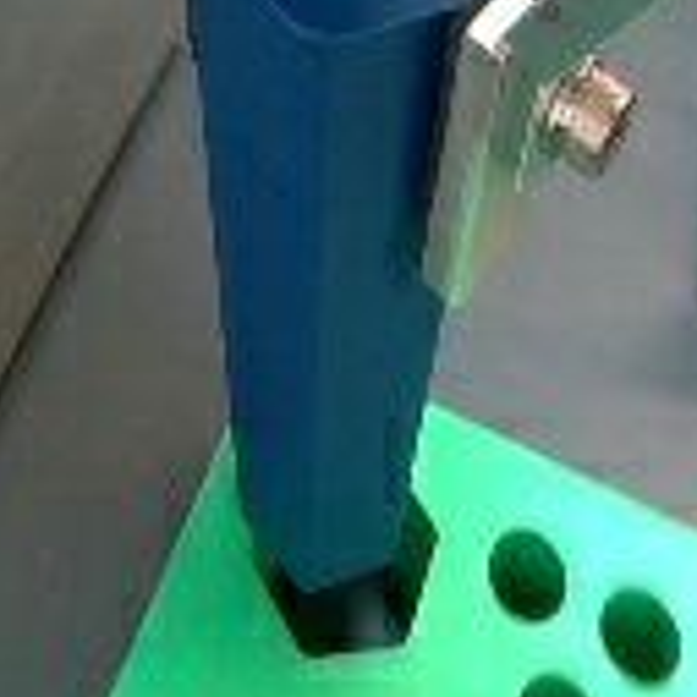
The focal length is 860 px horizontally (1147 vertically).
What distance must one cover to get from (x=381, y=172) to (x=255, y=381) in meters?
0.063

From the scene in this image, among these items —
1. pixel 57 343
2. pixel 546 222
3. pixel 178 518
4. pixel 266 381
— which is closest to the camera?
pixel 266 381

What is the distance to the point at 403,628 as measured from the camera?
289mm

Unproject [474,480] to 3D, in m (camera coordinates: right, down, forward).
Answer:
(0.037, 0.029, 0.264)

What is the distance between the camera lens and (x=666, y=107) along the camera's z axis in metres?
0.408

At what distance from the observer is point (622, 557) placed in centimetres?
25.6

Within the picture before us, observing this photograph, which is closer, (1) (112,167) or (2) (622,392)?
(2) (622,392)

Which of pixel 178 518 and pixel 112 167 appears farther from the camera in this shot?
pixel 112 167

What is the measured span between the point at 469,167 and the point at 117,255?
26.1 centimetres

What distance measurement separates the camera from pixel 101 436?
320 millimetres

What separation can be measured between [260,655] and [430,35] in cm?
15.8

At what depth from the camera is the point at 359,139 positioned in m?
0.125

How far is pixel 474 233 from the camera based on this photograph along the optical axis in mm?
133

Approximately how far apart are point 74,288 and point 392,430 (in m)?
0.205

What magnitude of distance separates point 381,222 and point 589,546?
0.479ft

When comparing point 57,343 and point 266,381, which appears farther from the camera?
point 57,343

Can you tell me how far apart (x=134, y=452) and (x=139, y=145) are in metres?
0.120

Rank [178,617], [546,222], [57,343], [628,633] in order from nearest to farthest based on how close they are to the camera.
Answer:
[178,617], [628,633], [57,343], [546,222]

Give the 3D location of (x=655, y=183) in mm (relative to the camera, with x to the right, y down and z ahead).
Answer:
(135, -55, 387)

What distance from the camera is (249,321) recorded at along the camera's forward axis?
0.170 meters

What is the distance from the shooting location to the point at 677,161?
0.393 m

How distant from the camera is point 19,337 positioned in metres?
0.331

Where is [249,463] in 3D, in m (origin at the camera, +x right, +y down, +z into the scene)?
(-0.024, 0.021, 0.209)
